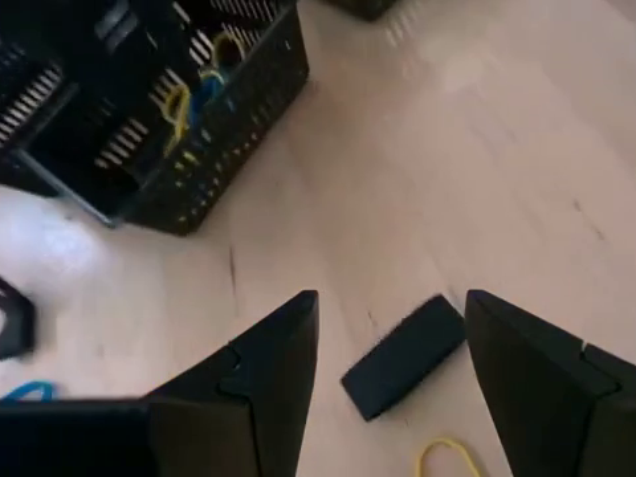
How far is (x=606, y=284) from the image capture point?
0.160 meters

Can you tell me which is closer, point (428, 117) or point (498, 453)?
point (498, 453)

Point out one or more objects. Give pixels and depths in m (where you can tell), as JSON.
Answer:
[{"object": "black mesh tray", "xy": [187, 158]}, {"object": "small black binder clip", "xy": [402, 357], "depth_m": 0.163}]

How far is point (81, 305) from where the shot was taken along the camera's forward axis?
270mm

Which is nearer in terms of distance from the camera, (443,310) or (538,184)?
(443,310)

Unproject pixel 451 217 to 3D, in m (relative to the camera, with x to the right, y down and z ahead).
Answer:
(0.063, -0.010, 0.198)

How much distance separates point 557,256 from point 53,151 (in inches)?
11.10

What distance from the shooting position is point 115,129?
0.954ft

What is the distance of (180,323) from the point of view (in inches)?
9.26

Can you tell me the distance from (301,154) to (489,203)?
11.1cm

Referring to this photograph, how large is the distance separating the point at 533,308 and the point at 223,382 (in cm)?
14.5

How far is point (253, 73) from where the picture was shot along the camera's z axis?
8.94 inches

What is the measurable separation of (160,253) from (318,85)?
13.9 cm

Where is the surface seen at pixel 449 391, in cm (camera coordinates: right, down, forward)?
(5.3, 6.1, 16.8)

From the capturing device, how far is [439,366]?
0.173m

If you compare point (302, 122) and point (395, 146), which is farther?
point (302, 122)

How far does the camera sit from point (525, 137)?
19.9cm

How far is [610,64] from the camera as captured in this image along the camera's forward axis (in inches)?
7.72
